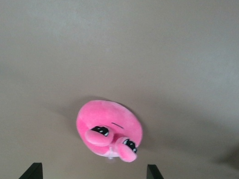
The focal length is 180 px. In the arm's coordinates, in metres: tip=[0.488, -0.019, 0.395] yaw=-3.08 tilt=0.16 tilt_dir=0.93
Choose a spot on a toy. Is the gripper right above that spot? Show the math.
Toy: at (109, 129)
Spot straight below the gripper: (114, 106)
Offset right in the image ≈ -0.007 m
Offset up in the image ≈ -0.039 m
Image right, in the arm's axes = (cos(yaw), sin(yaw)) = (cos(-3.08), sin(-3.08)) = (-0.998, -0.062)
Image up, in the arm's axes = (-sin(yaw), cos(yaw)) = (0.062, -0.998)
Move = offset right × image right + offset up × image up = -0.007 × (-0.998, -0.062) + (-0.039) × (0.062, -0.998) = (0.005, 0.039) m
New position = tip + move = (0.488, -0.019) + (0.005, 0.039) = (0.493, 0.020) m
Length of the move = √(0.005² + 0.039²) = 0.039 m
Lined up (within 0.02 m)? 0.039 ≥ 0.02, so no
